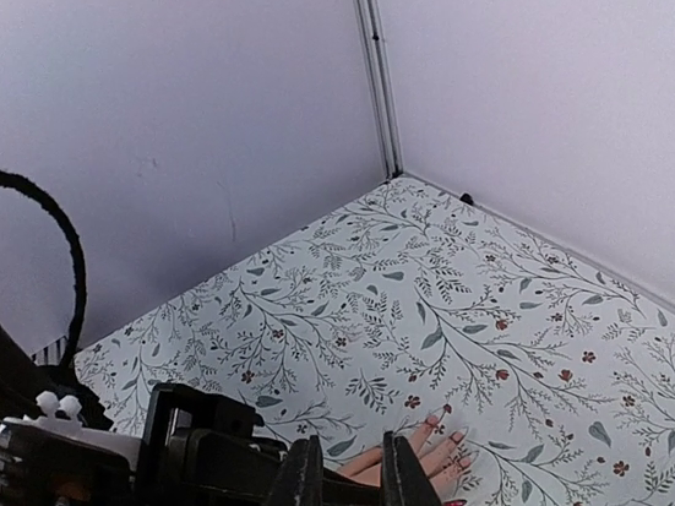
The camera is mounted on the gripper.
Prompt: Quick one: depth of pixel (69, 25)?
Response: 0.446 meters.

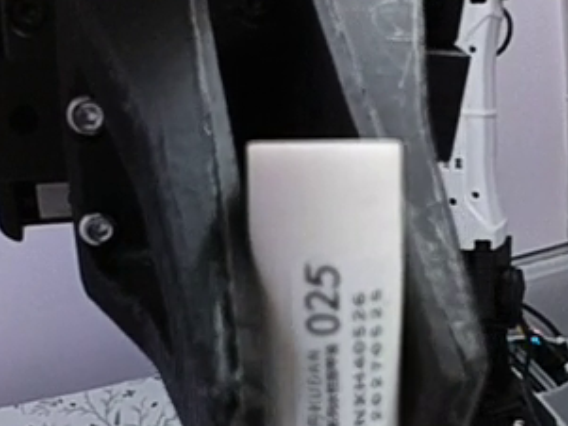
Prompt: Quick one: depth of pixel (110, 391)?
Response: 0.658 meters.

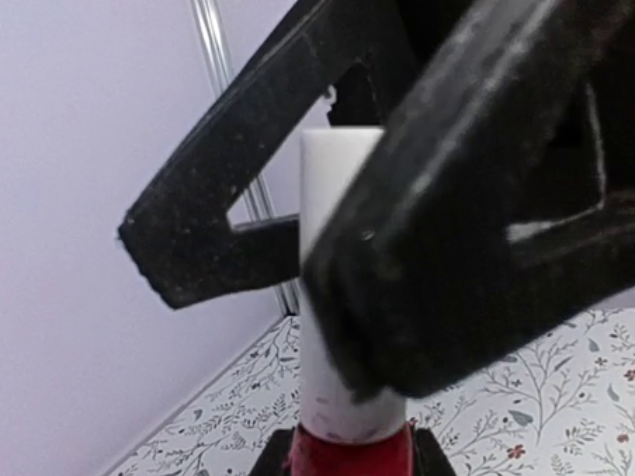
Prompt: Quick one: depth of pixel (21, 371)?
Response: 0.479 meters.

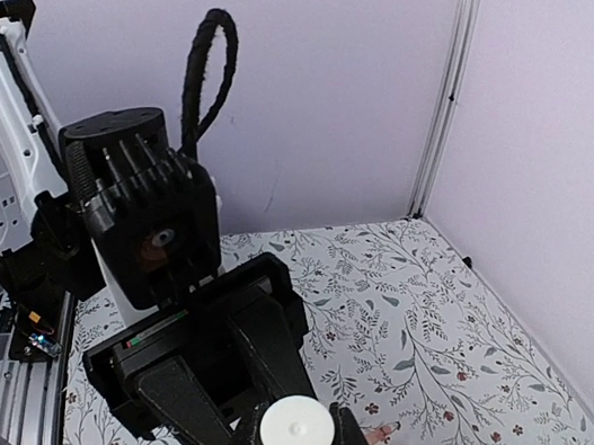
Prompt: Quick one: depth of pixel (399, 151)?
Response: 0.798 meters.

